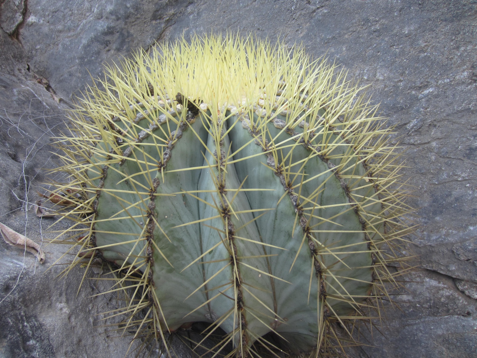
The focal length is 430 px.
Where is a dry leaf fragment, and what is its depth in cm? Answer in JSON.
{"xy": [56, 199], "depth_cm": 33.4}
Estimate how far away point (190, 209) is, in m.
0.251
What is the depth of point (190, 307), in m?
0.259
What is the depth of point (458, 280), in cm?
34.6
